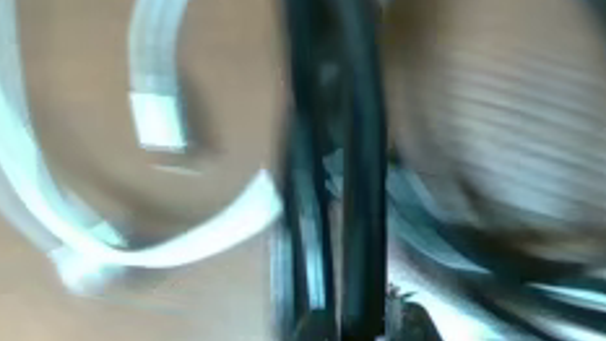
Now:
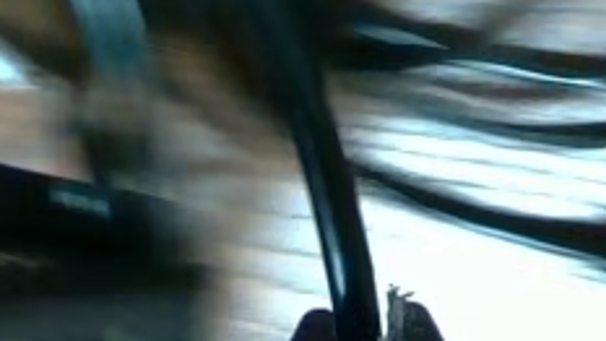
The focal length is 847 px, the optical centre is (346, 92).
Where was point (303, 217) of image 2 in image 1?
out of view
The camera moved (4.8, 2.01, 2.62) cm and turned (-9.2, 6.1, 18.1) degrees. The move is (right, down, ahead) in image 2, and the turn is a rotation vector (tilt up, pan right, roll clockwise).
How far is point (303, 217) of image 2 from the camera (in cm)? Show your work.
Match in image 1: out of view, so can't triangulate
Estimated depth: about 18.6 cm
